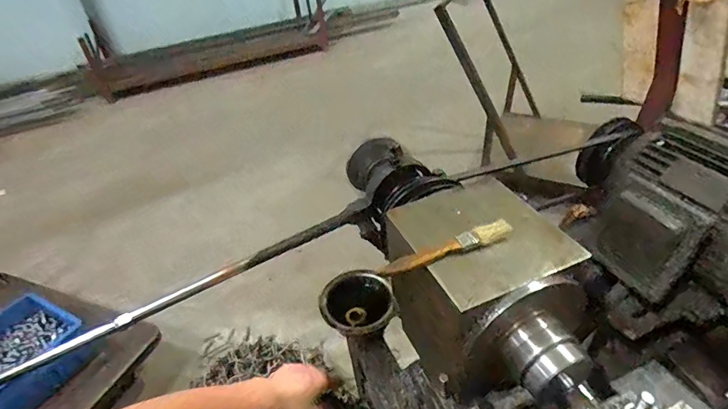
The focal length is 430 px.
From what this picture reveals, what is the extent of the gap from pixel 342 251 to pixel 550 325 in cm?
138.9

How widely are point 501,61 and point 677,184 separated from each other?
195.1cm

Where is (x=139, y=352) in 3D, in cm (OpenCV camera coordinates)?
(-72.9, 48.1, 141.0)

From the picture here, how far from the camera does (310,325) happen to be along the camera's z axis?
1732 millimetres

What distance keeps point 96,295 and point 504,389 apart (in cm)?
254.9

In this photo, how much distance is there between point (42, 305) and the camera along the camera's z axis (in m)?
1.403

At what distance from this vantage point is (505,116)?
2.538 m

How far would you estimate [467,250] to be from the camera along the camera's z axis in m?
0.459

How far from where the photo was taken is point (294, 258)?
173.4 centimetres

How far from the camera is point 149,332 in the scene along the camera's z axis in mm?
1380

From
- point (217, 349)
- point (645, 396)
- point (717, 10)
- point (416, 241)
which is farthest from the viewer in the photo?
point (217, 349)

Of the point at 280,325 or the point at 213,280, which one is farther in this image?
the point at 280,325

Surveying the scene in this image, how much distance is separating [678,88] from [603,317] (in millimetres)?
457

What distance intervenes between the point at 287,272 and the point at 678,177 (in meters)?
1.403

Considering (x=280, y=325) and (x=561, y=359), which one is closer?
(x=561, y=359)

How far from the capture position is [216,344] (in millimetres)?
1654

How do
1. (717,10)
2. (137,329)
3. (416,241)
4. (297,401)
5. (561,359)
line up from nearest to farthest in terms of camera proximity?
(561,359) < (416,241) < (297,401) < (717,10) < (137,329)

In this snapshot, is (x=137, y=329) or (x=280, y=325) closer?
(x=137, y=329)

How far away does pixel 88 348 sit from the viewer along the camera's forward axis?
1.348 m

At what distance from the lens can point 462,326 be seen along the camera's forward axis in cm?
42.5

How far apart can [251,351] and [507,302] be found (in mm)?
1270

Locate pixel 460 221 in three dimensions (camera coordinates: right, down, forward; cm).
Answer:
(11.6, 2.1, 52.2)

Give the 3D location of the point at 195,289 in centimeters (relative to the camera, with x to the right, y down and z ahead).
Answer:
(-23.5, 11.9, 60.5)
